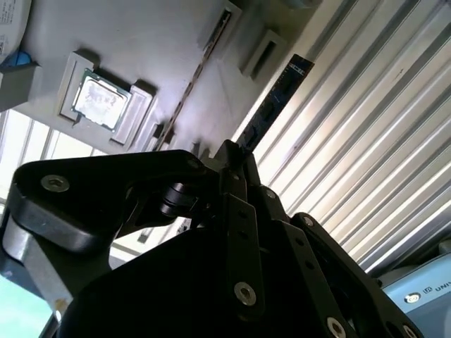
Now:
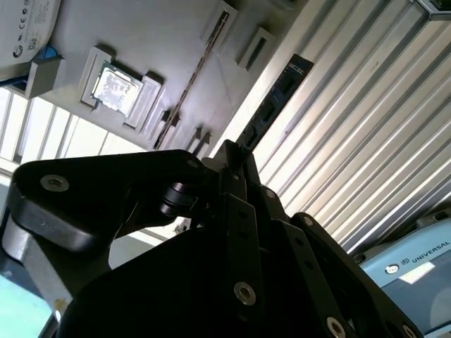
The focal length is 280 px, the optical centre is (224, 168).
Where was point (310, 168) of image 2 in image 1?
[322, 187]
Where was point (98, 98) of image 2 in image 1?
[80, 112]
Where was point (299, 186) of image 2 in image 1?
[309, 207]
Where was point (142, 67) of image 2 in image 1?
[131, 76]
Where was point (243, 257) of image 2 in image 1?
on the gripper
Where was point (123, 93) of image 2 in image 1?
[109, 105]
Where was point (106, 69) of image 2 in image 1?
[87, 78]
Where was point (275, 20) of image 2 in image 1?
[287, 20]
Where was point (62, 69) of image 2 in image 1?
[38, 77]
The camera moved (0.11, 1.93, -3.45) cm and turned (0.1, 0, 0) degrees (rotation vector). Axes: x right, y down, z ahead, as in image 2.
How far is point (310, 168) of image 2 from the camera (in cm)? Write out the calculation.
Match in image 1: (322, 187)
Lens distortion: small
Without the rotation = (322, 187) rotated by (-0.1, 0, 0) degrees = (322, 187)
Parallax in y = 187 - 168 = 19 px
Pixels from centre = 187 - 168 = 19 px
Depth = (focal length × move down - pixels from centre × move ahead) / parallax = (280 × 1.93 - 19 × (-3.45)) / 19 = (540.4 - (-65.55)) / 19 = 605.95 / 19 = 31.9 cm
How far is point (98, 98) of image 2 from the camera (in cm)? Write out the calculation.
Match in image 1: (80, 112)
Lens distortion: small
Without the rotation = (80, 112) rotated by (-0.1, 0, 0) degrees = (80, 113)
Parallax in x = 80 - 98 = -18 px
Pixels from centre = 80 - 224 = -144 px
Depth = (focal length × move right - pixels from centre × move ahead) / parallax = (280 × 0.11 - (-144) × (-3.45)) / (-18) = (30.8 - 496.8) / (-18) = -466 / (-18) = 25.9 cm
